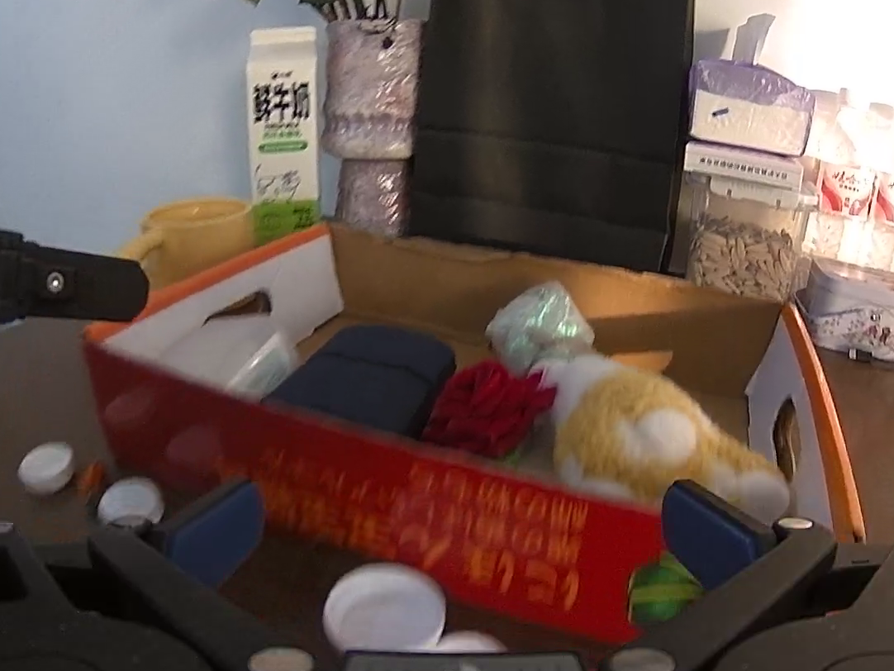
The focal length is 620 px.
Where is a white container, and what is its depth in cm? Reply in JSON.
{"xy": [855, 307], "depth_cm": 44.5}
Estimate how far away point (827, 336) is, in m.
0.460
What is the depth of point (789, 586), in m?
0.068
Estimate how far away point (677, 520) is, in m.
0.119
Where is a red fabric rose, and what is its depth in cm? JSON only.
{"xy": [487, 408], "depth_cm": 25.8}
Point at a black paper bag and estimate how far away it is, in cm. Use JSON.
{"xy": [556, 50], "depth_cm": 50.9}
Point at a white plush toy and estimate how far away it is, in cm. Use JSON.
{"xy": [630, 430], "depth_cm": 21.0}
